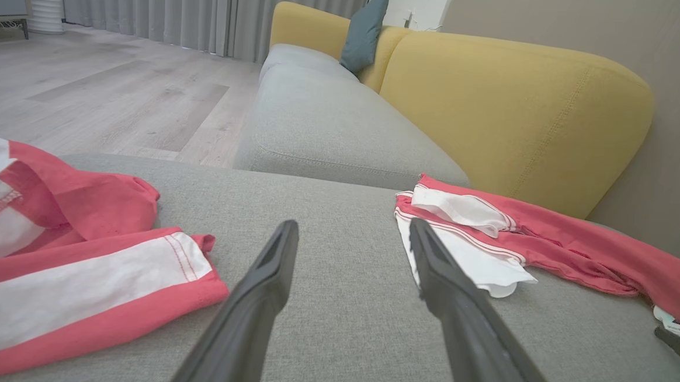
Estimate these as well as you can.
> How far is the surface at [44, 335] from the surface at [222, 64]? Tell me briefly.
About 310.7 cm apart.
> Where along the depth axis is the surface at [342, 57], counting from the camera? Tell me briefly.
Somewhere near 191.8 cm.
> For this photo, is the surface at [221, 254] or the surface at [533, 147] closer to the camera? Tell me briefly.
the surface at [221, 254]
